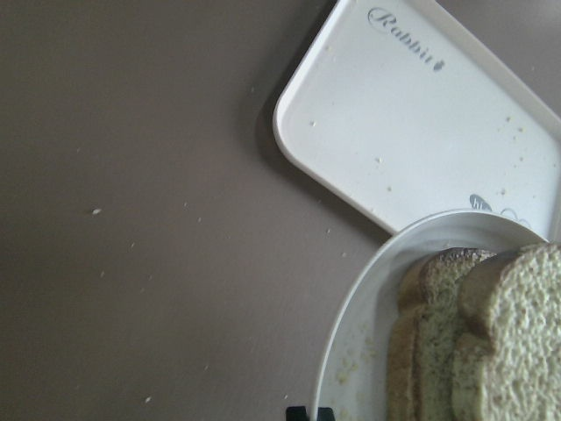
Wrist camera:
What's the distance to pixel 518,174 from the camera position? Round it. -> 41 centimetres
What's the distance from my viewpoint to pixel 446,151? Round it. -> 37 centimetres
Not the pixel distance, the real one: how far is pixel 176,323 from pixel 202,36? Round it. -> 20 centimetres
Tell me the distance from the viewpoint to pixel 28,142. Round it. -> 24 centimetres
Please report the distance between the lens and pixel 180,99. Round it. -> 28 centimetres
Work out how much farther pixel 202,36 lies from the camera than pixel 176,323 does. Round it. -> 5 centimetres
